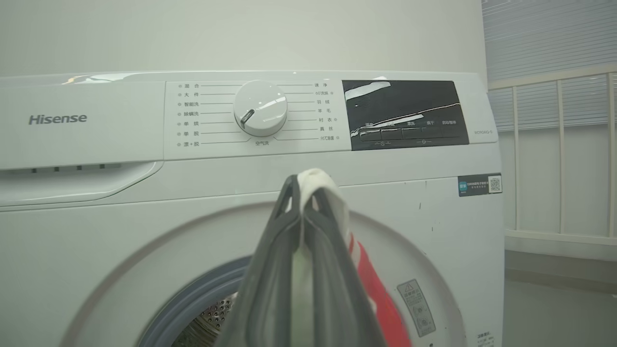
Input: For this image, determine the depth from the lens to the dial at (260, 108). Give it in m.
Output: 0.238 metres
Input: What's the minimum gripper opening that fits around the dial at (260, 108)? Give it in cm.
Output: 5.3 centimetres
